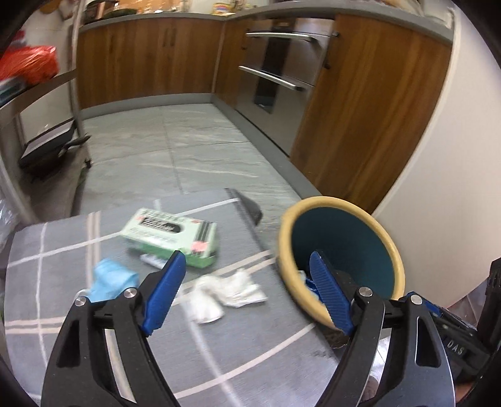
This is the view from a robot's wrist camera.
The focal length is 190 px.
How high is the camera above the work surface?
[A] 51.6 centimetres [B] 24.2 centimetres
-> B
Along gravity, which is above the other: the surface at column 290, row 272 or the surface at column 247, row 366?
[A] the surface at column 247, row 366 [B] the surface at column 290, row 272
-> B
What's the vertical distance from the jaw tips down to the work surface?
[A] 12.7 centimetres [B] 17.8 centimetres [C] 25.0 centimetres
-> A
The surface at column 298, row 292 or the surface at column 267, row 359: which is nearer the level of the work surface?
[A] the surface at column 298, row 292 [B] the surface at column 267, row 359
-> B
